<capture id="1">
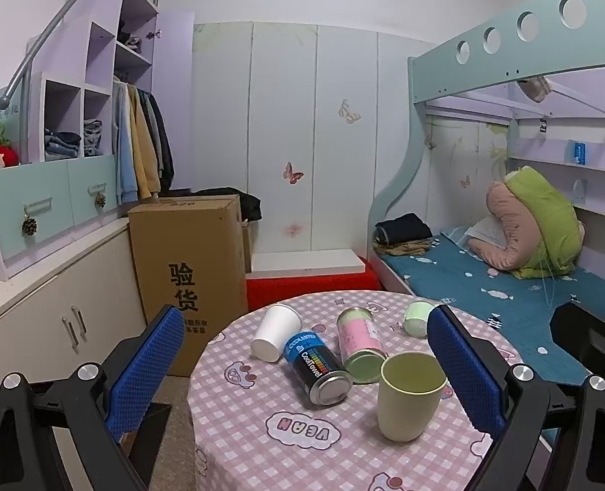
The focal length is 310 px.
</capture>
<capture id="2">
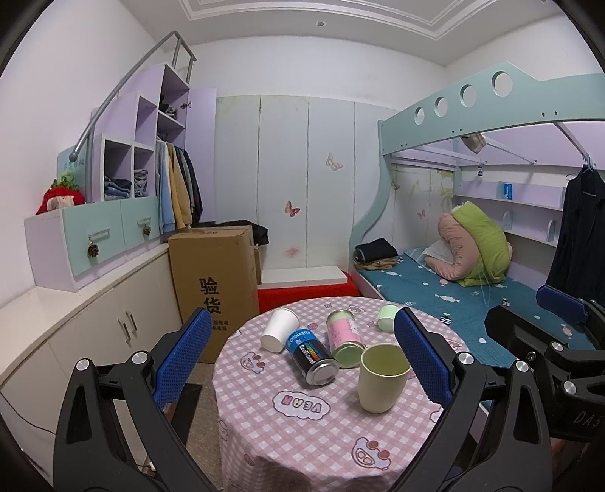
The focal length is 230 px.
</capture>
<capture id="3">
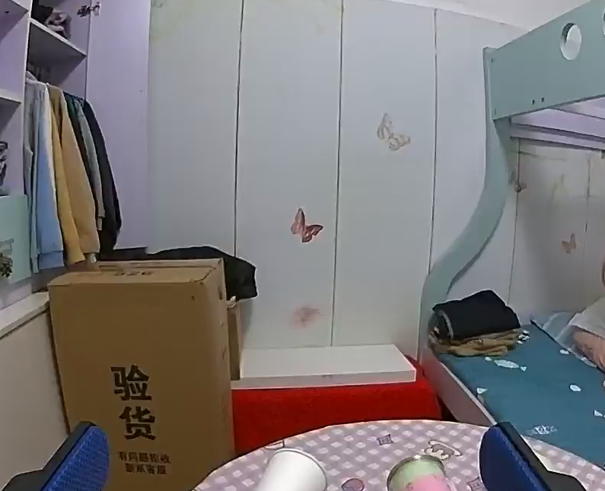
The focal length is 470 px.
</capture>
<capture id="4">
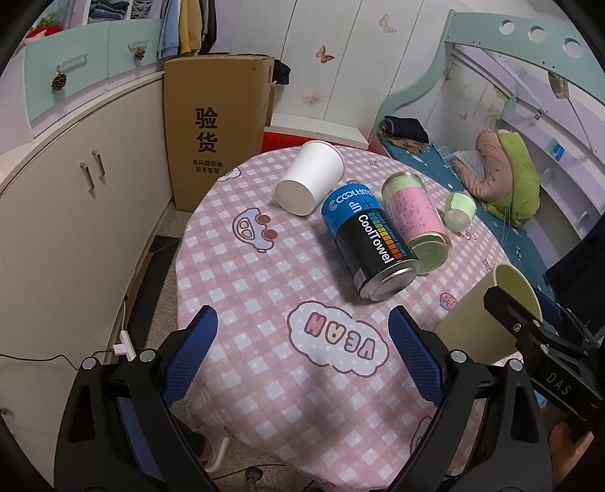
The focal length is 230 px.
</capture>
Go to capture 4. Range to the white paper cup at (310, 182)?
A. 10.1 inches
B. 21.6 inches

A

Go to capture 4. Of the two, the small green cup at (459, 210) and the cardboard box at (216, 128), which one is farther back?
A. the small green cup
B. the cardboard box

B

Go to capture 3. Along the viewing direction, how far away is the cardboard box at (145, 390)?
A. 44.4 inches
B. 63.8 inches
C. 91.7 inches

A

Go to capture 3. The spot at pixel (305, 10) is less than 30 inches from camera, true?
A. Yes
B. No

B

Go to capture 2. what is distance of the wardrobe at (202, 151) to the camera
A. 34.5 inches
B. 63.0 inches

B

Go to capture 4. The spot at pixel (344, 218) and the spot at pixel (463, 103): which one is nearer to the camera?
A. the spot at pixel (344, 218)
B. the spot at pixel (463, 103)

A

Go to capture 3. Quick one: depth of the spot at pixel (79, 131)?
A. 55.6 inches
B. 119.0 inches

A

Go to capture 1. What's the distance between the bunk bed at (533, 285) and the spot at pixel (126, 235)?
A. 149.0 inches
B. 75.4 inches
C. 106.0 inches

B

